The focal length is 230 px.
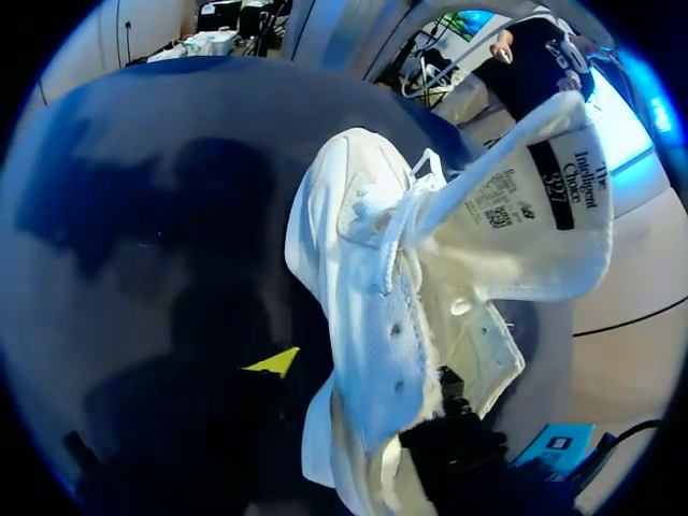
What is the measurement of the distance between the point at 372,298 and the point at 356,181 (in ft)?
0.194

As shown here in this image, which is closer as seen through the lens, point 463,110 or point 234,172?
point 234,172

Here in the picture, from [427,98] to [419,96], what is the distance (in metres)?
0.077

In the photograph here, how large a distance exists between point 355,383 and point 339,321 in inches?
0.96

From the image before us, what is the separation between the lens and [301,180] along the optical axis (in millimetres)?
184

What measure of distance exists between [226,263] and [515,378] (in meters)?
0.384

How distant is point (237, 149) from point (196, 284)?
0.122 meters

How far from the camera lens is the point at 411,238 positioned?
0.072 meters

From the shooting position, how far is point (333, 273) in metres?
0.090

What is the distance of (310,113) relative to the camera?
212mm

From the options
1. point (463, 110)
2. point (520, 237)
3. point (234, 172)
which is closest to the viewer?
point (520, 237)

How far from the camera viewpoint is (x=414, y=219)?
71mm

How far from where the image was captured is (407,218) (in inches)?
2.84

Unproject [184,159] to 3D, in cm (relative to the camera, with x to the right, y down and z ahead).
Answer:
(-13.8, -9.1, 14.8)

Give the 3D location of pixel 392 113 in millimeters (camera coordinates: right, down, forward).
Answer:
(73, -216, 270)

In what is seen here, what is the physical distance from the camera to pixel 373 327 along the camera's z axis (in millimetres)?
75

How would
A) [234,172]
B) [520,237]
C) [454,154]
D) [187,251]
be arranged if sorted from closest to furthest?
[520,237] < [187,251] < [234,172] < [454,154]

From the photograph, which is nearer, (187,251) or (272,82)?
(187,251)

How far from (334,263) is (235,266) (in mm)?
90

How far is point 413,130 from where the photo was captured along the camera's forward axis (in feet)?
0.900

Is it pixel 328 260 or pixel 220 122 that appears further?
pixel 220 122

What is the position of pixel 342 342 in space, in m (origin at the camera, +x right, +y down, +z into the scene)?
(0.000, 0.031, 0.085)

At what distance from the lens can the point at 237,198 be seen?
0.159 meters
